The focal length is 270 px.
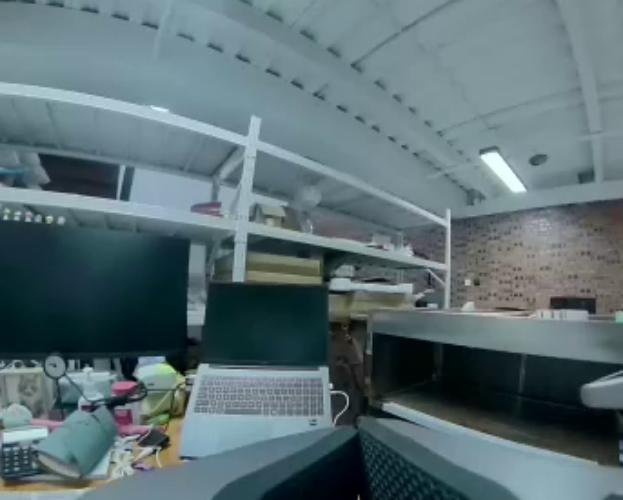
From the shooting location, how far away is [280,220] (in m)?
1.521

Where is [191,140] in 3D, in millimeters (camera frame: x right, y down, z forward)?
(-607, -553, 1331)

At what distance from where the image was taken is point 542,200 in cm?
296.7

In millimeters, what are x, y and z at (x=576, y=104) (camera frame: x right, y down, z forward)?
(2247, -1400, 1634)

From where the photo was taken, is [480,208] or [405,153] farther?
[480,208]

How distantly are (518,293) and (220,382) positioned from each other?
3.898 m

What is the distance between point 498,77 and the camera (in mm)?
1722

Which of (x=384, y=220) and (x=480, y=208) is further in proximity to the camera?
(x=480, y=208)

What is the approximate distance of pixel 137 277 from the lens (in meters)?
0.747

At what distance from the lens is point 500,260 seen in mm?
3362

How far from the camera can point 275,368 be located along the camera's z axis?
69.5 cm

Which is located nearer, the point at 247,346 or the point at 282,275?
the point at 247,346

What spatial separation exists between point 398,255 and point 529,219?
2.709 metres

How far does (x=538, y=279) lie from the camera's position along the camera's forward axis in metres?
2.868

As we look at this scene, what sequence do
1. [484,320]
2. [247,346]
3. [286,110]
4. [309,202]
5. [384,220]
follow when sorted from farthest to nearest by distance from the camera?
[384,220]
[286,110]
[309,202]
[247,346]
[484,320]

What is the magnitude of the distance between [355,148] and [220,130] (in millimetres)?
1674

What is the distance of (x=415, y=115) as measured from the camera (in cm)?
243.8

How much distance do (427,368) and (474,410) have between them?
0.343m

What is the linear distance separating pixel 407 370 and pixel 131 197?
4.367 meters

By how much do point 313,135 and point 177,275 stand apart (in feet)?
6.303

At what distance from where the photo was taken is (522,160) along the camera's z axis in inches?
108.57

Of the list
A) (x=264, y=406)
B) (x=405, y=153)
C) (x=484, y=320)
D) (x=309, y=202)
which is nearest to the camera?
(x=484, y=320)

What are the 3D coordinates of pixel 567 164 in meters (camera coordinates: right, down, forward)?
(3.125, -1.201, 2.518)
